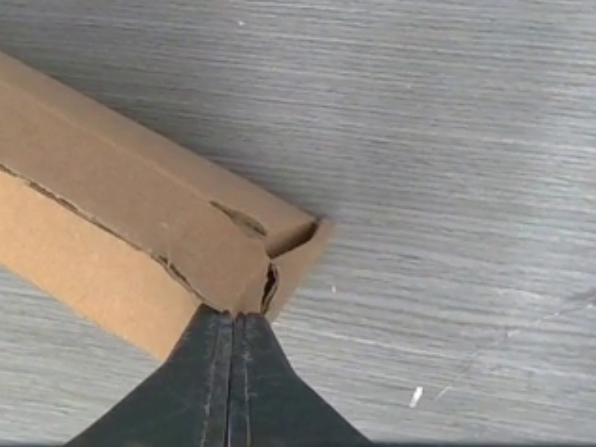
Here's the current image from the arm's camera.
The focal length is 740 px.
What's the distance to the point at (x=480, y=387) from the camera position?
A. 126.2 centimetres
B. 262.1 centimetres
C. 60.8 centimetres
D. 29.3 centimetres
D
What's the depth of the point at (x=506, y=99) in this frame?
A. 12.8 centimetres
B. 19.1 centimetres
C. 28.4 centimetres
C
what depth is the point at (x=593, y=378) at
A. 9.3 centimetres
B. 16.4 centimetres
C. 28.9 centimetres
C
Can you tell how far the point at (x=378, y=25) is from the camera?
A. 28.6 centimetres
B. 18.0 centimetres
A
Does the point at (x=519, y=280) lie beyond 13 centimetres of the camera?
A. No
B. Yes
B
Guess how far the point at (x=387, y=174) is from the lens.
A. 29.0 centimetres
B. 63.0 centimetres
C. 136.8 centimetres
A
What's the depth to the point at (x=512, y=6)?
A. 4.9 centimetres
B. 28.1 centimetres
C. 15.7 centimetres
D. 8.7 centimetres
B
